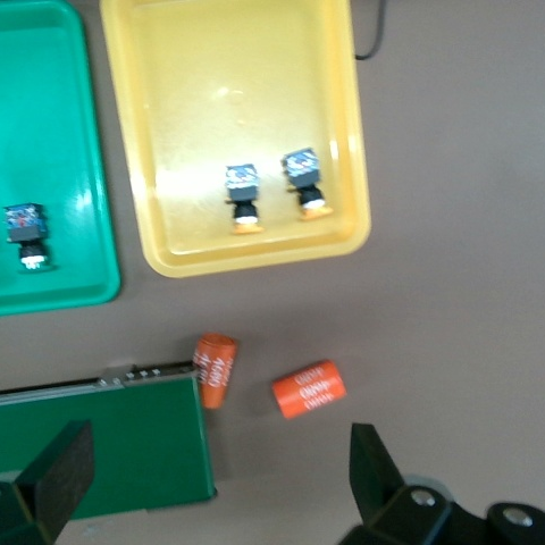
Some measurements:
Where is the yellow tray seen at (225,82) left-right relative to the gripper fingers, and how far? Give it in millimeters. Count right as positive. -20
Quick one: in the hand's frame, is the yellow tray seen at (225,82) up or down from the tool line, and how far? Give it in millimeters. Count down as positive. -241
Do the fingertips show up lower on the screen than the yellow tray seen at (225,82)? yes
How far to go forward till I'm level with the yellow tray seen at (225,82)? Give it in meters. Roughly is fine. 0.38
